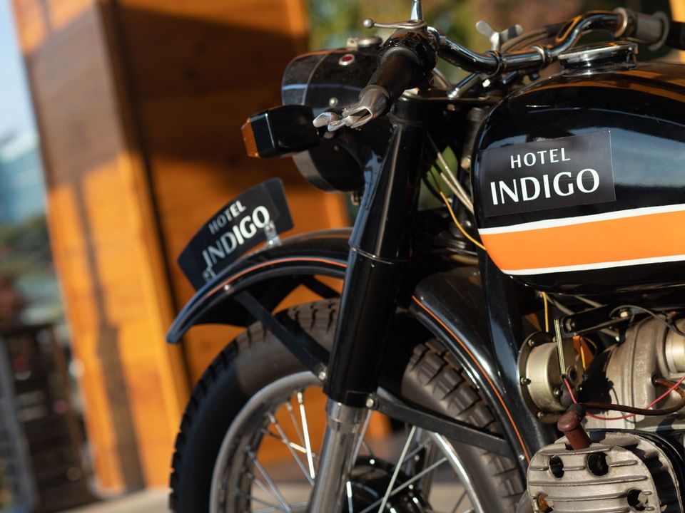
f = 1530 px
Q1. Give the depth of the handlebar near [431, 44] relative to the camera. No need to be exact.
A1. 95 inches or so.

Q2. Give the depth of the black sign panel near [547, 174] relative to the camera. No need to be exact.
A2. 95 inches or so.

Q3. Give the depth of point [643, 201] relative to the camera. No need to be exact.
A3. 92 inches or so.

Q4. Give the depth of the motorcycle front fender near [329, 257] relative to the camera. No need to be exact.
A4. 112 inches or so.

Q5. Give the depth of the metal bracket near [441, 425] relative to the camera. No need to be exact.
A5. 106 inches or so.

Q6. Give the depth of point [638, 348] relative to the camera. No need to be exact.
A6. 98 inches or so.

